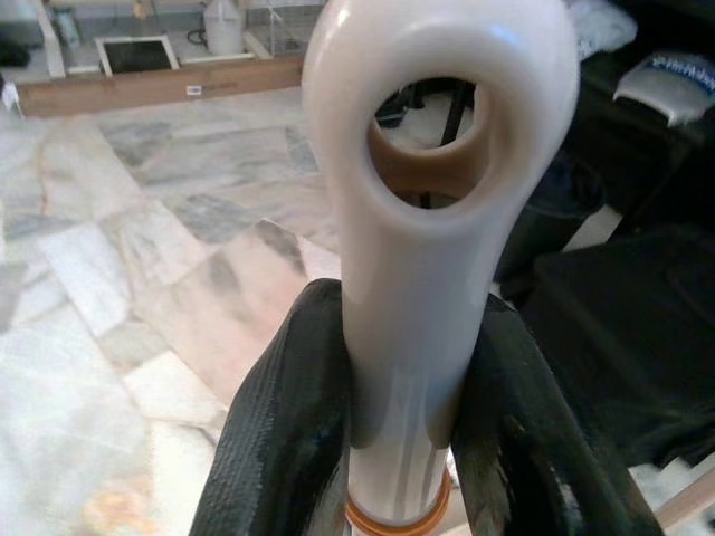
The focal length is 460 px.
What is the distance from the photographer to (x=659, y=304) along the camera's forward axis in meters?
0.853

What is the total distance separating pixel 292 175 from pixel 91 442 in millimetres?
838

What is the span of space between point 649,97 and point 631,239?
11.18 inches

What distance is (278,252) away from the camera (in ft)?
3.661

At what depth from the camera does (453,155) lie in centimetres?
6.4

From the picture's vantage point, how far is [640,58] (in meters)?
1.012

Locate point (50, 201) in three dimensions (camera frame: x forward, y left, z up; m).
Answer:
(1.157, 0.792, 0.163)

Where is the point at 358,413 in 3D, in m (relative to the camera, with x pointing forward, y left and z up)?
(0.075, 0.001, -0.025)

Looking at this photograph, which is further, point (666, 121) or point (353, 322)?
point (666, 121)

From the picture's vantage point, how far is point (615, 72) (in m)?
0.979

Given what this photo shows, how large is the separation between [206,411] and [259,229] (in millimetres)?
492

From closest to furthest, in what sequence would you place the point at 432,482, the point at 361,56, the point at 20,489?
1. the point at 361,56
2. the point at 432,482
3. the point at 20,489

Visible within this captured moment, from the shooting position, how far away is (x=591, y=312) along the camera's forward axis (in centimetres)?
82.5

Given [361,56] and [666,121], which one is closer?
[361,56]

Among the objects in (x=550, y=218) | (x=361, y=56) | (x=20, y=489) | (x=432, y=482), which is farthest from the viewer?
(x=550, y=218)

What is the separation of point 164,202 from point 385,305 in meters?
1.263

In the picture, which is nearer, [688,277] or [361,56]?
[361,56]

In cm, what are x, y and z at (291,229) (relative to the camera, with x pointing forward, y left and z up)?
(117.7, 18.1, 9.3)

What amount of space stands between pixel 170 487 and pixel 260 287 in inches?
17.30

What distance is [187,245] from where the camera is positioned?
1101 millimetres

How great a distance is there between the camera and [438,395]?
0.070 metres

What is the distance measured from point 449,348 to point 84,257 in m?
1.175

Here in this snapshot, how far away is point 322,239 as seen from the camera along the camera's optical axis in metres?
1.167
